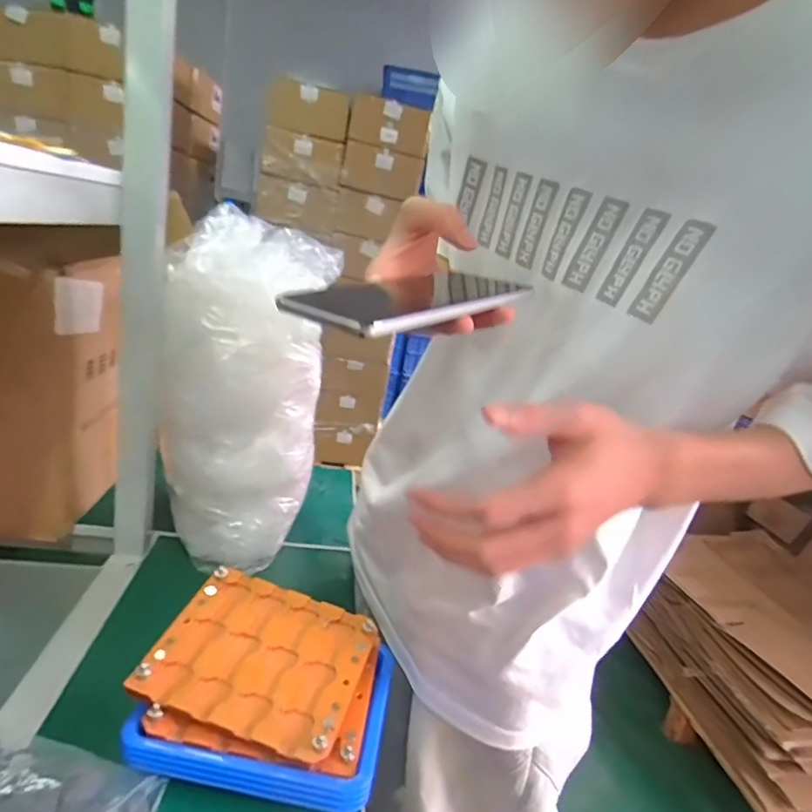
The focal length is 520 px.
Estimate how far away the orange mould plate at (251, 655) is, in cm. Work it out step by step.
Edge pixels: (168, 626), (351, 701)
True size ≈ 19.1 cm
Apparent size = √((351 − 168)² + (701 − 626)²) = 198 px
Distance = focal length × true size ÷ apparent size = 520 × 19.1 ÷ 198 = 50.2 cm
